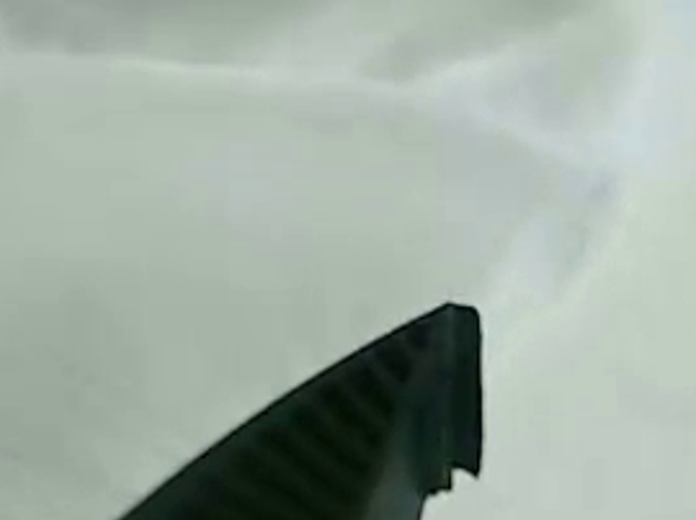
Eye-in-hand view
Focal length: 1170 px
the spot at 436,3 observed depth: 17.8 cm
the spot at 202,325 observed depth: 20.7 cm
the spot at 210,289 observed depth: 20.4 cm
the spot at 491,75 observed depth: 18.1 cm
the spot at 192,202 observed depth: 19.7 cm
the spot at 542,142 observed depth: 18.5 cm
